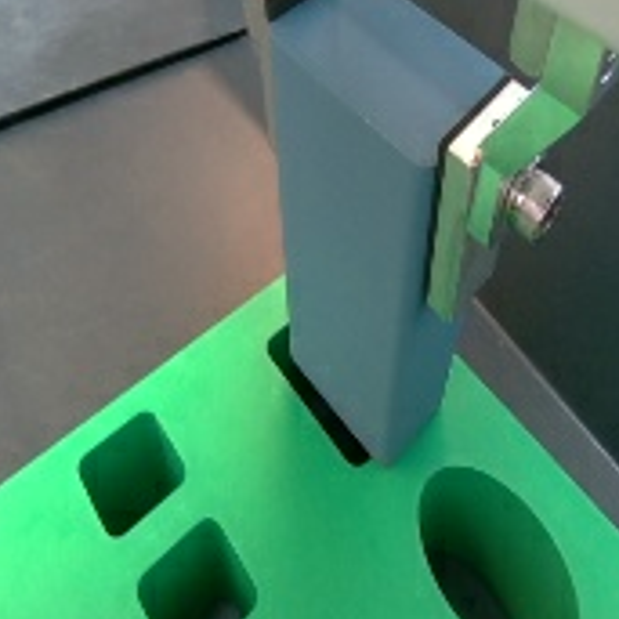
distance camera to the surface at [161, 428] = 199 millimetres
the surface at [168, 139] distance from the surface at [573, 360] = 253 millimetres
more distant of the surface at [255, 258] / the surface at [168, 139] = the surface at [168, 139]
